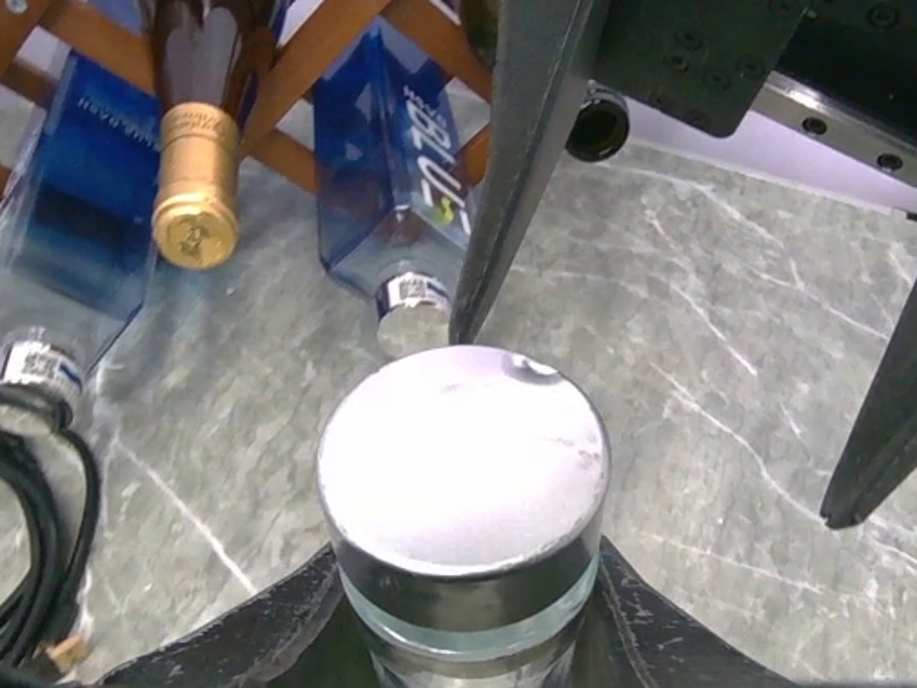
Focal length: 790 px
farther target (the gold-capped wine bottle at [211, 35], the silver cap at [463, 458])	The gold-capped wine bottle
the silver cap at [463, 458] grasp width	31 mm
